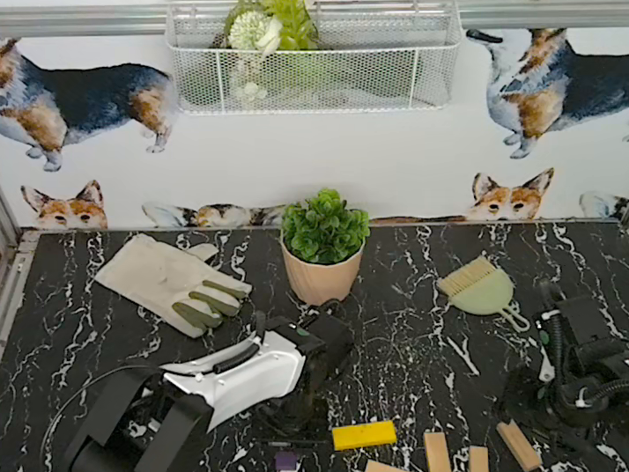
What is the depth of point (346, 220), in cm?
103.6
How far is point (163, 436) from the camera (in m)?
0.532
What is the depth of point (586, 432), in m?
0.749
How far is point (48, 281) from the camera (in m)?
1.169
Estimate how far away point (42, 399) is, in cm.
101.6
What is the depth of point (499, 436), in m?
0.963
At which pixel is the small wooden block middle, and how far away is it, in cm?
(478, 458), 93.5 cm
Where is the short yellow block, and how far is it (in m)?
(356, 436), 0.957 m
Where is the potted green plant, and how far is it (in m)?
(322, 238), 1.034 m
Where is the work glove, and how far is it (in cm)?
(188, 289), 114.2 cm
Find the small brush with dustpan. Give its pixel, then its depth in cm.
(480, 287), 114.2 cm
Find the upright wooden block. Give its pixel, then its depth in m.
(440, 469), 0.923 m
